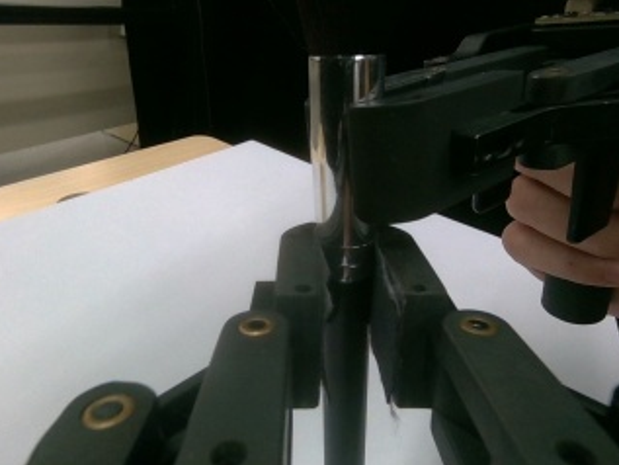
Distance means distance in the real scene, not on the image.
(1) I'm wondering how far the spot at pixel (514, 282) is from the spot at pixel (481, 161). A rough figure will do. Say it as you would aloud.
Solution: fourteen inches
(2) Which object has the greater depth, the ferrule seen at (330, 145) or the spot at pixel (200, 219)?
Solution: the spot at pixel (200, 219)
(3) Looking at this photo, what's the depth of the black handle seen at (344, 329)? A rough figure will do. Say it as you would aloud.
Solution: four inches
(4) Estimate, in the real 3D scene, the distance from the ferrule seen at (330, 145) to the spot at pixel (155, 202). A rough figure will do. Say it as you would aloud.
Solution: fifteen inches
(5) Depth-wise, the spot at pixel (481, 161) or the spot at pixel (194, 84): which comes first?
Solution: the spot at pixel (481, 161)
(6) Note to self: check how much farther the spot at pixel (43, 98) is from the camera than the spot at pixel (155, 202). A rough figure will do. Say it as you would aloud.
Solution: forty inches
